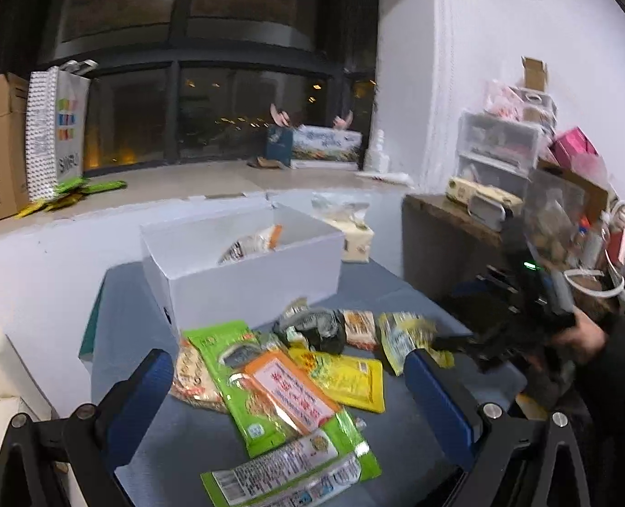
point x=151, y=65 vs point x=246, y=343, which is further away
The farther one is point x=151, y=65.
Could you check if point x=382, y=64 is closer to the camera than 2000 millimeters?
yes
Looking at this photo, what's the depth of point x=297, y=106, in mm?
Somewhere near 1114 millimeters.
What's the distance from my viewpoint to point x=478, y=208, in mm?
Depth: 689 millimeters.
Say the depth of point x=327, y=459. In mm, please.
The camera is 197 millimeters from point x=327, y=459.
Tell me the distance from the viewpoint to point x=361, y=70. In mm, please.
About 1029 millimeters.
